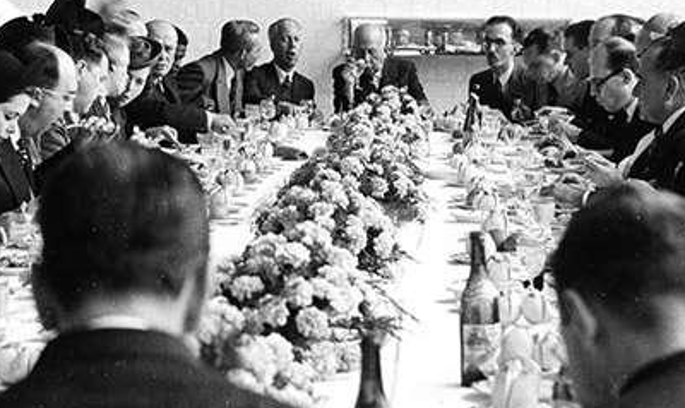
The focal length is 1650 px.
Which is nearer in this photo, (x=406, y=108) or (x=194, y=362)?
(x=194, y=362)

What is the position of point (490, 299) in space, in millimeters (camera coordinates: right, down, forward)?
(268, 172, 3000)

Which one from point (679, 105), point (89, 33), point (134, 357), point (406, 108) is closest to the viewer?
point (134, 357)

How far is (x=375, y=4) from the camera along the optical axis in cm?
1118

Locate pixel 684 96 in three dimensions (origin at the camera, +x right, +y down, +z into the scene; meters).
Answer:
(1.18, -0.37, 5.73)

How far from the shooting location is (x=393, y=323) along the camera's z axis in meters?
2.88

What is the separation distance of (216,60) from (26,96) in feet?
14.9

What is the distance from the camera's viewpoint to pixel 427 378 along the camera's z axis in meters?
2.90

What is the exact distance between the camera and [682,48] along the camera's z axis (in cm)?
567

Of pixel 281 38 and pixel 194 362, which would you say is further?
pixel 281 38

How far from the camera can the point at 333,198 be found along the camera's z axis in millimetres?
3505

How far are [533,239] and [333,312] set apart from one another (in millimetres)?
1424

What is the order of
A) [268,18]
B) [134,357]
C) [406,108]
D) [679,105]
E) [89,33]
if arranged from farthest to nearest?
[268,18] > [406,108] > [89,33] > [679,105] > [134,357]

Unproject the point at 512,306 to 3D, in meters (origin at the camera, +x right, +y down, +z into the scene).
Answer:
(0.31, 0.19, 3.06)

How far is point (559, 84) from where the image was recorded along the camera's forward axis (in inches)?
389

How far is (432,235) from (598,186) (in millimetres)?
988

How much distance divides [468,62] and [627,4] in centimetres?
113

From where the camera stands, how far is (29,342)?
2.99 m

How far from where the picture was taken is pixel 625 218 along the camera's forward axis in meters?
1.68

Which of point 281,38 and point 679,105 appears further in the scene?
point 281,38

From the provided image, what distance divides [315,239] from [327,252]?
0.03 meters

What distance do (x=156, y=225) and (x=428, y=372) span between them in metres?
1.36

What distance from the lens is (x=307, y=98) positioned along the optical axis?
34.6ft
